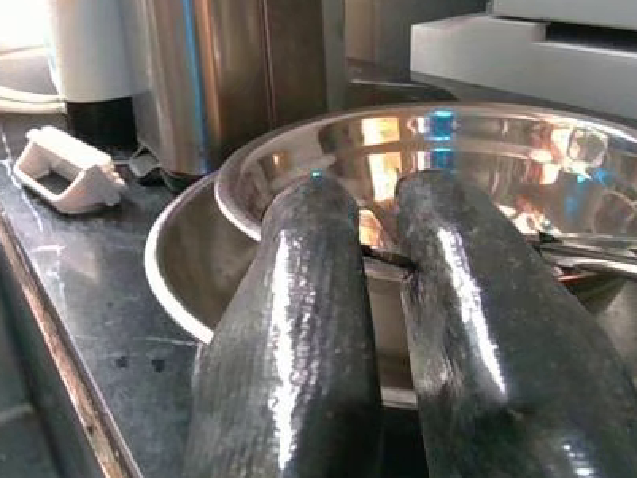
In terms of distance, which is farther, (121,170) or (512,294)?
(121,170)

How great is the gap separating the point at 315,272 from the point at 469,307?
0.054 feet

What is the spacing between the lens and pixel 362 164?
9.35 inches

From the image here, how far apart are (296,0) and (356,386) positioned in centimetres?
27.5

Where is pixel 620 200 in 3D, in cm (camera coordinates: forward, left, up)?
(20.0, -9.3, 1.2)

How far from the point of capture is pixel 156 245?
19.8 centimetres

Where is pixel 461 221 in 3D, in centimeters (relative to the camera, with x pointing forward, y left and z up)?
(8.0, -1.8, 0.2)

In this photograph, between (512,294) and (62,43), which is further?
(62,43)

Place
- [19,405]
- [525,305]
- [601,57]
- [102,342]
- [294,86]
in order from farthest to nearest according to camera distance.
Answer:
[19,405] > [601,57] > [294,86] > [102,342] > [525,305]

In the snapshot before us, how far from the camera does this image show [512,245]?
0.245 ft

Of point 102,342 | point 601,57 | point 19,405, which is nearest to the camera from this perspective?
point 102,342

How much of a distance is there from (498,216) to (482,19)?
0.459 meters

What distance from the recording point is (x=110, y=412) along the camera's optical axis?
0.593 ft

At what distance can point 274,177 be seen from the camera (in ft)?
0.738

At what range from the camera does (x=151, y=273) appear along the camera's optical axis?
0.603 ft

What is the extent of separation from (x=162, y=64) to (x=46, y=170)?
9.1cm

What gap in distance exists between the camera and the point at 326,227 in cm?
7.6

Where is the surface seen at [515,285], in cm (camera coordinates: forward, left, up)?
(6.8, -2.1, -0.5)

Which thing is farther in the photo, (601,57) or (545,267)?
(601,57)

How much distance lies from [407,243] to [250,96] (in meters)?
0.238

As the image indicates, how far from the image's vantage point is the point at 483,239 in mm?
76

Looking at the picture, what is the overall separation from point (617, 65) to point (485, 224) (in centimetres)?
38.9

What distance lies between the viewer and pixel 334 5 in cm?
31.7
